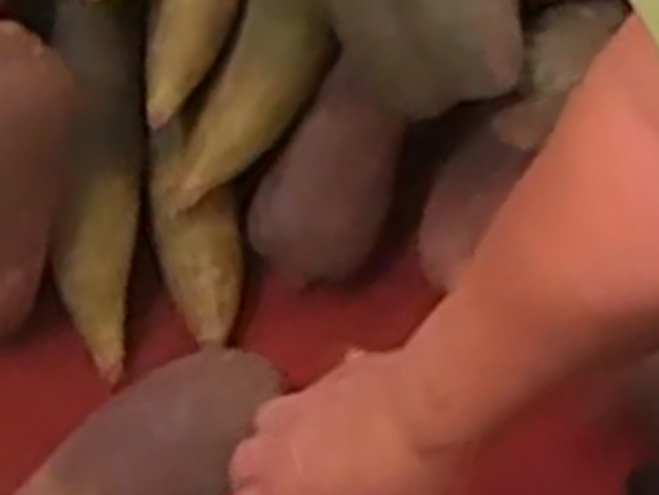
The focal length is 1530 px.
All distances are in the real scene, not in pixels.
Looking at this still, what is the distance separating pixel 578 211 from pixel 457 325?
110mm

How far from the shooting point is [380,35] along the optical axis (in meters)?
0.787

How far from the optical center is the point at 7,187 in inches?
28.63

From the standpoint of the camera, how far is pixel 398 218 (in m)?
0.836

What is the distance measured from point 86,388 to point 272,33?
205 mm

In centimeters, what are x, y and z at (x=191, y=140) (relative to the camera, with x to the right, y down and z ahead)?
(-7.0, -5.4, 77.2)

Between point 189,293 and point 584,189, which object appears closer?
point 584,189

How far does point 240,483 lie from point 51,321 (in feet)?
0.624

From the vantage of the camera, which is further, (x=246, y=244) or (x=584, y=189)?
(x=246, y=244)

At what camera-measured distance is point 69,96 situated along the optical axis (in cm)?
72.1

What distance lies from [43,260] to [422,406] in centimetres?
28.2

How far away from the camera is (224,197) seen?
0.774 metres

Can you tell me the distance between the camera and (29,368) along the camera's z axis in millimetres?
772

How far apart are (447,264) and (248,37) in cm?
15.3

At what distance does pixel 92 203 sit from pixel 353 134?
5.46 inches

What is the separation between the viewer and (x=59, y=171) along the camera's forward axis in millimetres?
738

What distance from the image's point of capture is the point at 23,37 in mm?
702

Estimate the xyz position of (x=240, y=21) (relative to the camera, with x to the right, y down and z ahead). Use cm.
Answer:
(-4.8, -12.0, 81.1)

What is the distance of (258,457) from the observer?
2.089 feet

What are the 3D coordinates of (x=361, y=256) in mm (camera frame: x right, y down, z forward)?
(17, 5, 804)
